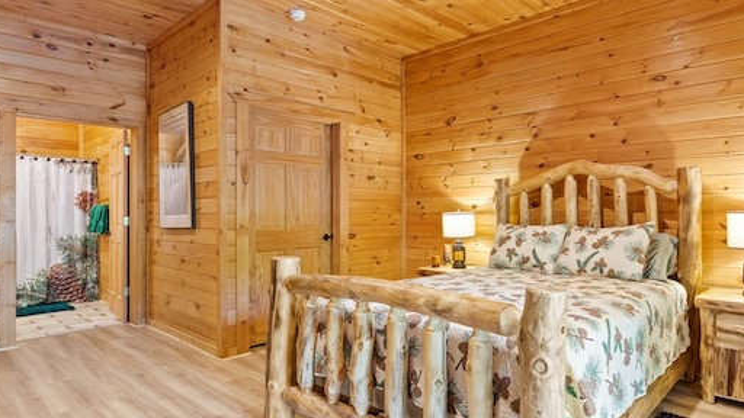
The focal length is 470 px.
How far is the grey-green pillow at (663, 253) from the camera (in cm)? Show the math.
Edge pixels: (665, 232), (659, 280)
True size ≈ 31.5 cm
Size in the image = √((665 - 659)² + (280 - 232)²) = 48 px
Depth = focal length × true size / size in the image = 470 × 31.5 / 48 = 308.4 cm
